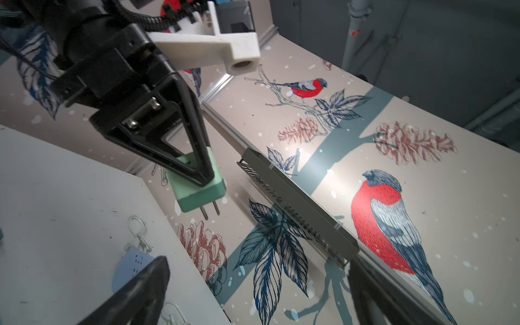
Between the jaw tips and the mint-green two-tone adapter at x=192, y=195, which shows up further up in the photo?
The mint-green two-tone adapter at x=192, y=195.

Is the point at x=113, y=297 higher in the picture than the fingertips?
No.

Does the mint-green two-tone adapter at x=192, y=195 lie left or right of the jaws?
Left.

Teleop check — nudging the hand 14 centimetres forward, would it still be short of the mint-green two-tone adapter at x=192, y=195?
No.

